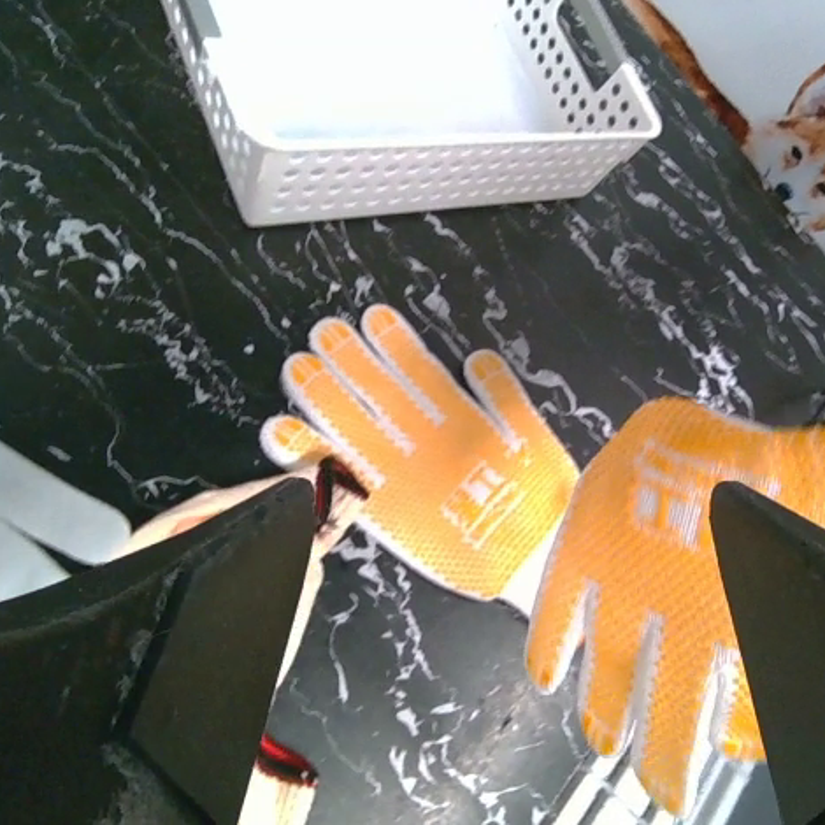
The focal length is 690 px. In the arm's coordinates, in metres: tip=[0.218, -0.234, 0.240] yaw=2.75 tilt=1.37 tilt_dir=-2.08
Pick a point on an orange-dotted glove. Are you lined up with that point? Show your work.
Orange-dotted glove: at (631, 578)
Where the gripper would land if it went straight down: (281, 633)
Gap right in the picture ≈ 0.066 m
Gap up in the picture ≈ -0.001 m
Picture right, in the arm's axes = (cos(yaw), sin(yaw)) = (cos(2.75), sin(2.75)) = (-0.924, 0.382)
Picture up, in the arm's axes = (-sin(yaw), cos(yaw)) = (-0.382, -0.924)
Move = gap right · picture right + gap up · picture up = 0.066 · (-0.924, 0.382) + (-0.001) · (-0.382, -0.924) = (-0.061, 0.026) m
Goal = tip + move = (0.218, -0.234) + (-0.061, 0.026) = (0.157, -0.208) m
Length of the move = √((-0.061)² + 0.026²) = 0.066 m
Lined up (within 0.02 m)? 0.066 ≥ 0.02, so no
